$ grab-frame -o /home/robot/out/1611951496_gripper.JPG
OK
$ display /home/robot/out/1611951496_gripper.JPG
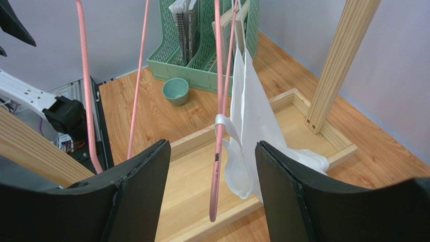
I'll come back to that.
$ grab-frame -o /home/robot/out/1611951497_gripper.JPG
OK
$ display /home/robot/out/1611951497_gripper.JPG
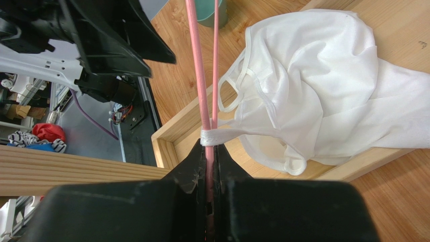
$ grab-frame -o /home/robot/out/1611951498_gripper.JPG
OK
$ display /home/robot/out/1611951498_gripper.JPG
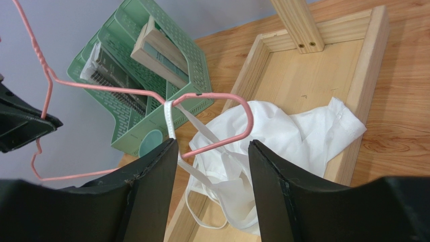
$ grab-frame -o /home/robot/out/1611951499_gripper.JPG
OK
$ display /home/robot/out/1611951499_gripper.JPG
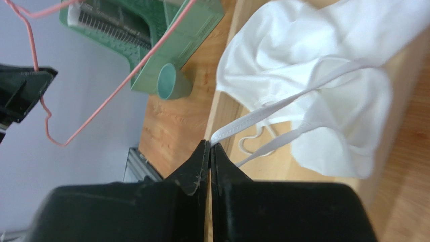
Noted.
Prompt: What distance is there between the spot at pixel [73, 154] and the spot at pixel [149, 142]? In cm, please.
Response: 28.4 cm

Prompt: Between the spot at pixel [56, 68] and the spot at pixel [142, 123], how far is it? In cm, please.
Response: 32.4 cm

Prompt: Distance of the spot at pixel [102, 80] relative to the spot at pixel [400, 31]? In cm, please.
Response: 76.0 cm

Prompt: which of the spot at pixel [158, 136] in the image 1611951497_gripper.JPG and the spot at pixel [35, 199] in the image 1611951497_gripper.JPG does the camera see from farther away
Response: the spot at pixel [35, 199] in the image 1611951497_gripper.JPG

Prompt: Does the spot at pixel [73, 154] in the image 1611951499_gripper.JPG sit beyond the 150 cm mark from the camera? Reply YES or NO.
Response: NO

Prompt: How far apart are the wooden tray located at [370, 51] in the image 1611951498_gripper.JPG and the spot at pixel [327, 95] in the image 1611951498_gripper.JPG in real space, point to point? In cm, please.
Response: 8.7 cm

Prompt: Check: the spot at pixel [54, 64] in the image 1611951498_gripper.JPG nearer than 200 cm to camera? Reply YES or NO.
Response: YES

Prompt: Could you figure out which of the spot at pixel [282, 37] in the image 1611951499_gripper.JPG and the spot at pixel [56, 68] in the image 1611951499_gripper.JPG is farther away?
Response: the spot at pixel [56, 68] in the image 1611951499_gripper.JPG

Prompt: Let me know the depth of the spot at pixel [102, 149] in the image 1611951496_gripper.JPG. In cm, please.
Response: 65.8 cm

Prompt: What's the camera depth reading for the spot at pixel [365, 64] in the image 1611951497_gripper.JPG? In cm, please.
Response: 27.2 cm

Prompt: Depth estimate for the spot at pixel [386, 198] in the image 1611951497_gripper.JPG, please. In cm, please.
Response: 25.3 cm

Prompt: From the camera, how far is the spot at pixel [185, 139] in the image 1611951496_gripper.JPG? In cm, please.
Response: 57.9 cm

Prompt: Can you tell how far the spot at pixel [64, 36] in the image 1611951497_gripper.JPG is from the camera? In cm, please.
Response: 26.8 cm

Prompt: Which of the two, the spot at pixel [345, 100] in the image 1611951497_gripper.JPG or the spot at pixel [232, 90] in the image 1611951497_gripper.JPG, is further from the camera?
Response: the spot at pixel [232, 90] in the image 1611951497_gripper.JPG

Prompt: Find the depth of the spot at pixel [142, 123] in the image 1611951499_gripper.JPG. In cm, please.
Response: 83.9 cm

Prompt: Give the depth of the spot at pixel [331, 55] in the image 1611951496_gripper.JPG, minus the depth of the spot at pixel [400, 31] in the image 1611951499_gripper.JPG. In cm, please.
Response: 26.0 cm

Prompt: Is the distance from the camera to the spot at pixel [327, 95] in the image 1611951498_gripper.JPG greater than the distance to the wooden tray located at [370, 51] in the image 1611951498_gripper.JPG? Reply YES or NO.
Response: YES

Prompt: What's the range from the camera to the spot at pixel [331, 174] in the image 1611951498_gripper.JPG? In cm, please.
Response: 25.4 cm

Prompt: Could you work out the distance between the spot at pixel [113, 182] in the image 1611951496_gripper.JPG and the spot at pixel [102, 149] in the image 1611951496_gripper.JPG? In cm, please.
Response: 65.7 cm

